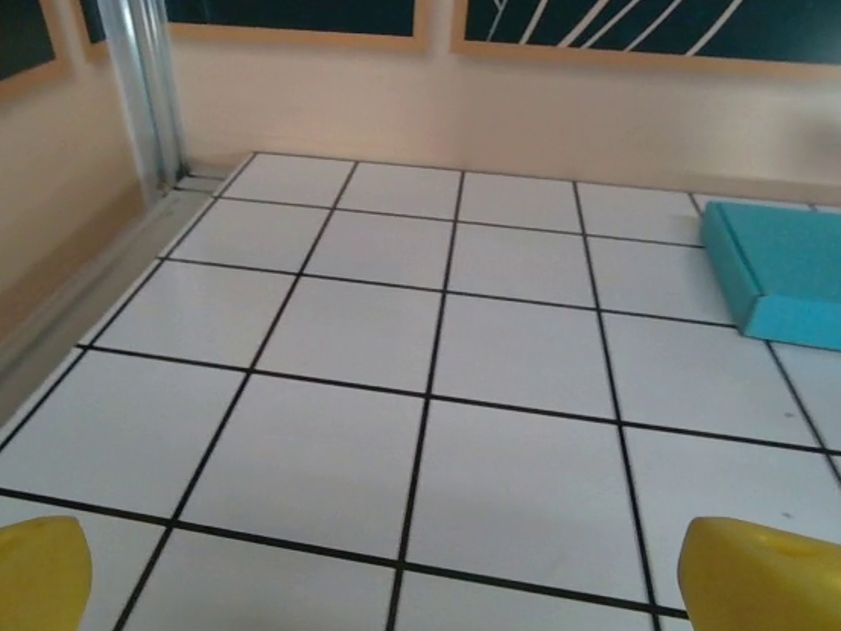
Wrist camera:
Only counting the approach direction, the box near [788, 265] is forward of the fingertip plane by 29 centimeters.
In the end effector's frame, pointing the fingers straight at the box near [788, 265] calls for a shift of 26 centimeters right and 6 centimeters down.
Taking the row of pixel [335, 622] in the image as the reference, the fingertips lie above it.
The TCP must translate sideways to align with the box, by 26 centimeters right.
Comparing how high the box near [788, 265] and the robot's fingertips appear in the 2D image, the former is higher.
